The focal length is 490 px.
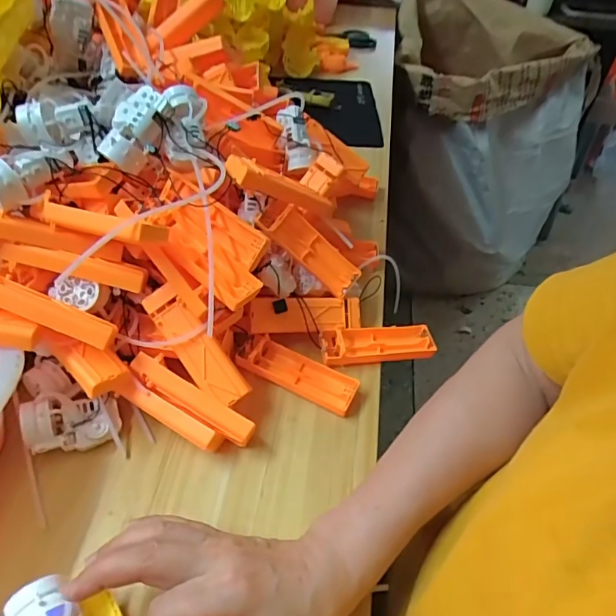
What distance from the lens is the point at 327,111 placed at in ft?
2.701

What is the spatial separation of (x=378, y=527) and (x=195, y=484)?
5.89 inches

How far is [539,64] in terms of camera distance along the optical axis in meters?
1.114

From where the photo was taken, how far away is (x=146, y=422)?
403 mm

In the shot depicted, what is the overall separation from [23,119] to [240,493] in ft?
1.109

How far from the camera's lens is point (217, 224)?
1.332ft

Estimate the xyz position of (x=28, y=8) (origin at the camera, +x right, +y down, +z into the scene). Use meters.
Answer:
(-0.271, -0.290, 0.474)

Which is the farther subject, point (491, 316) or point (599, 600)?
point (491, 316)

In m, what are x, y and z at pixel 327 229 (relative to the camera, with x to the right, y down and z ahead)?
(0.021, -0.083, 0.518)

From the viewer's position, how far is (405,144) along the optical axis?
114.7 cm

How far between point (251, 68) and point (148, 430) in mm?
389

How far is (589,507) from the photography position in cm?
19.9

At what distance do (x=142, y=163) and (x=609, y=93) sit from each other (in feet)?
4.678

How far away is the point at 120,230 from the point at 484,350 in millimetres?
279

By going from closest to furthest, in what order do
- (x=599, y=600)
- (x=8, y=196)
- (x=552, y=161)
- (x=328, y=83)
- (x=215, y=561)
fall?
1. (x=599, y=600)
2. (x=215, y=561)
3. (x=8, y=196)
4. (x=328, y=83)
5. (x=552, y=161)

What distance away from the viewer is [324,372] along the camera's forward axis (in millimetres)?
438

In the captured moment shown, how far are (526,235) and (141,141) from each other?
1.221 m

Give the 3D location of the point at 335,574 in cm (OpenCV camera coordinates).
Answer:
(1.6, 15.7, 28.9)

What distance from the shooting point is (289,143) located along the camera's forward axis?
505 mm

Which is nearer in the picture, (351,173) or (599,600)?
(599,600)

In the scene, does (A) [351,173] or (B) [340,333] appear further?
(A) [351,173]

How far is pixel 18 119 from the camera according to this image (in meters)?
0.388

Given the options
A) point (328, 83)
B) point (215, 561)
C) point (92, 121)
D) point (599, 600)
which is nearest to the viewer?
point (599, 600)
